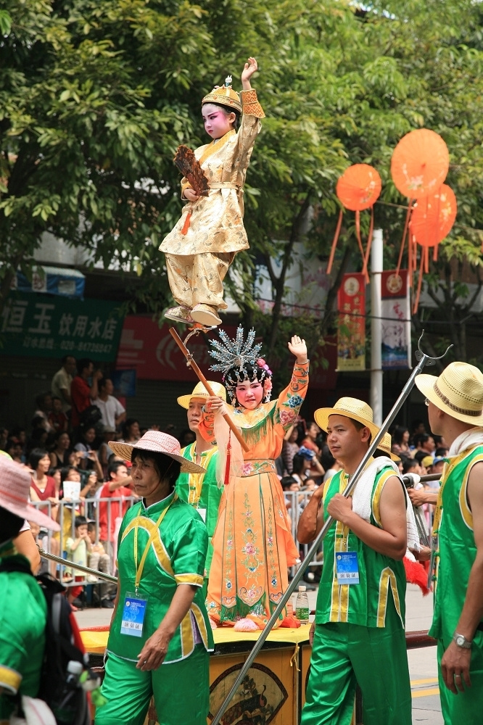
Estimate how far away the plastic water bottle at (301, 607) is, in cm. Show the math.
Edge pixels: (303, 585), (301, 623)
Actual span ≈ 25.2 cm
Span in pixels = √((303 - 301)² + (623 - 585)²) = 38 px
Focal length ≈ 1820 px
Depth = focal length × actual span / span in pixels = 1820 × 25.2 / 38 = 1206.9 cm
